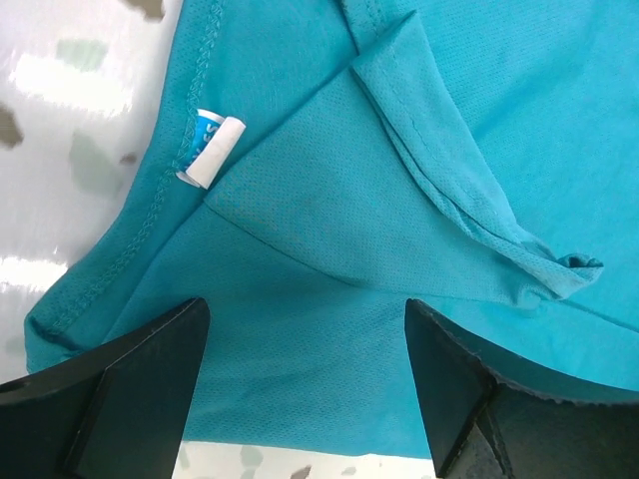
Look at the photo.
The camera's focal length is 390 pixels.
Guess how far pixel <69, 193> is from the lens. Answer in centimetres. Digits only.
12.5
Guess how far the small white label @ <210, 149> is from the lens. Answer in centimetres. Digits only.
13.2
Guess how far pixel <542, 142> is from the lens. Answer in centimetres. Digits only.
19.1
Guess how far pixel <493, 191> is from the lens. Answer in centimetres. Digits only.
16.9
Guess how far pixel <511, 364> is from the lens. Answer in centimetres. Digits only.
8.4
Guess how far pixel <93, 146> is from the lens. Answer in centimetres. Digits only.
12.5
